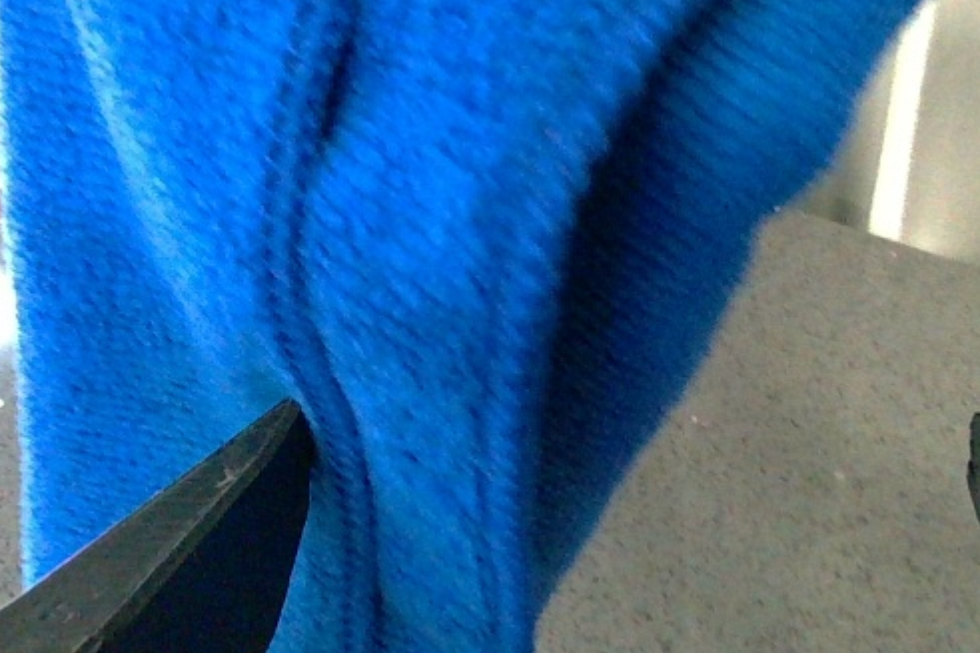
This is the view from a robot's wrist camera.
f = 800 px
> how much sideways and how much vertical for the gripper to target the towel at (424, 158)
Left 2.1 cm, up 4.0 cm
